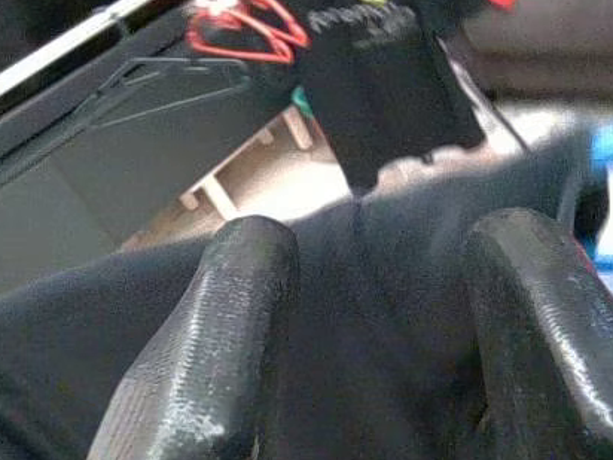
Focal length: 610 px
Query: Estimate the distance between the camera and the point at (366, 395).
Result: The camera is 122 millimeters from the point at (366, 395).
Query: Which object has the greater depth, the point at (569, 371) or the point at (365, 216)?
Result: It's the point at (365, 216).
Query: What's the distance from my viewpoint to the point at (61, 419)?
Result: Somewhere near 182 millimeters.
